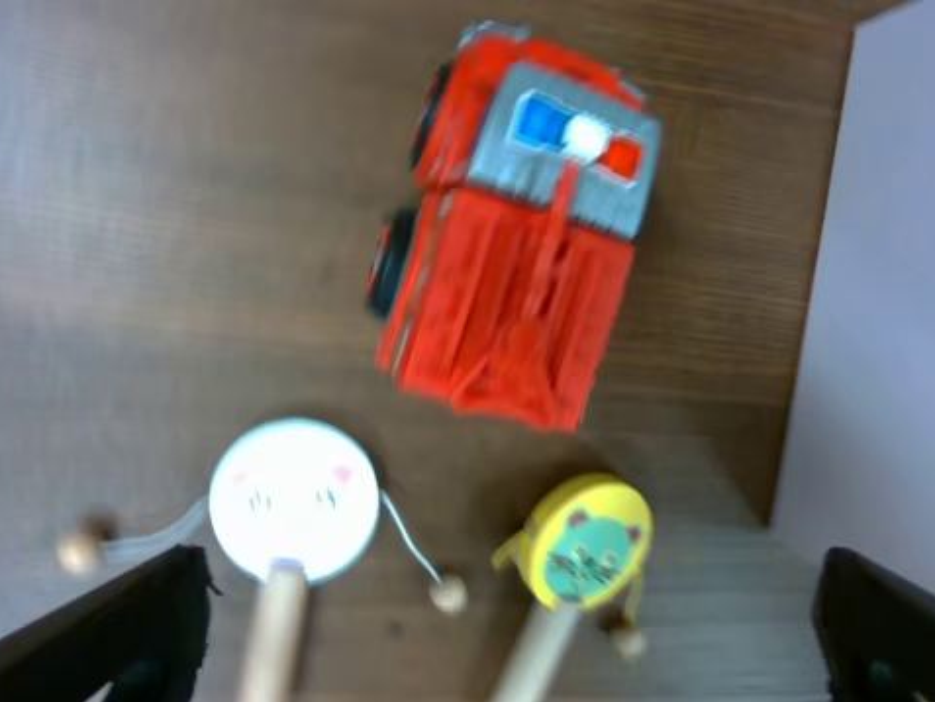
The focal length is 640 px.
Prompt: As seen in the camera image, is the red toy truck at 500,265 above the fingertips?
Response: Yes.

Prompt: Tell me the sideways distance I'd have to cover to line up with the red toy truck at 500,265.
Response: Estimate: 0.3 centimeters to the left.

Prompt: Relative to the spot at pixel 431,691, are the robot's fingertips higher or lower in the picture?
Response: In the picture, the robot's fingertips appear higher than the spot at pixel 431,691.

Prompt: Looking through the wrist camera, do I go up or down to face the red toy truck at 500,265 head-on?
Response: Up from the camera's view.

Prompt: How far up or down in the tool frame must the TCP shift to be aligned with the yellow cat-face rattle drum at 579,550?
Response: Move 8.0 centimeters down.

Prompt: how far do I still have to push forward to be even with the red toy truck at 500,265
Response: The red toy truck at 500,265 is 6.5 centimeters ahead.

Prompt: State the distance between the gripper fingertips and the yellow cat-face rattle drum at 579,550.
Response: It measures 12.3 centimeters.

